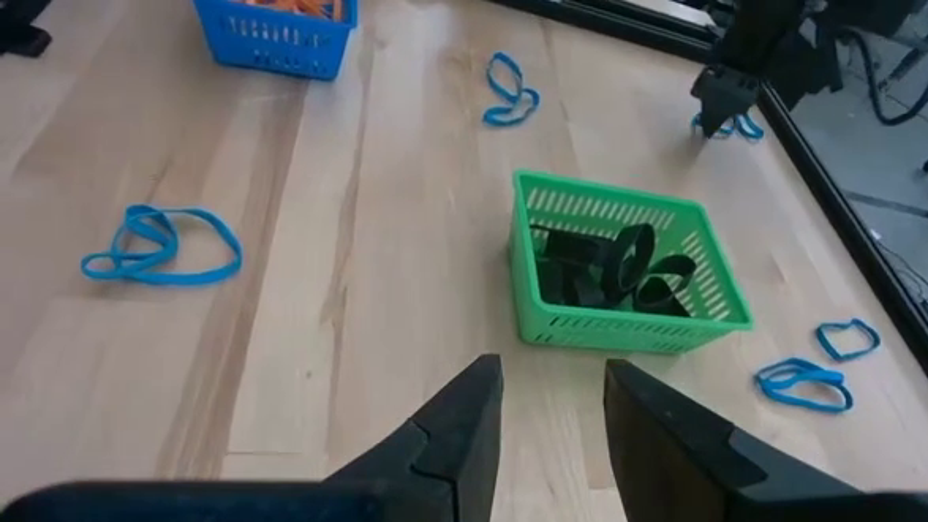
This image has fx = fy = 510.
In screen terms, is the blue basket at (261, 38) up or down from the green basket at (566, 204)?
up
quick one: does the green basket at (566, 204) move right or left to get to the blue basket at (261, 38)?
left
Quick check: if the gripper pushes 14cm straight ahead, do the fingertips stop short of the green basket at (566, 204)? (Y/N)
Y
